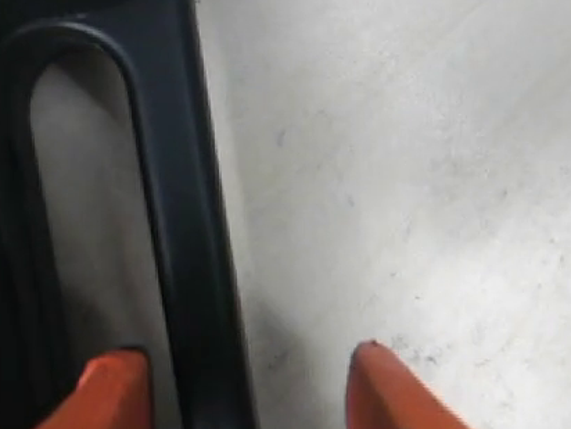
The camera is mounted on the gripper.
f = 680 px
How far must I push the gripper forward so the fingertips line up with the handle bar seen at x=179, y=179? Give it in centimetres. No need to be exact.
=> That'd be 1 centimetre.
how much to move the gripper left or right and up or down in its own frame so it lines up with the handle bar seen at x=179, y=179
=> Shift 0.5 inches to the left and 1.5 inches up.
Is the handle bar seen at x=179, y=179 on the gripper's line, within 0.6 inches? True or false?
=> false
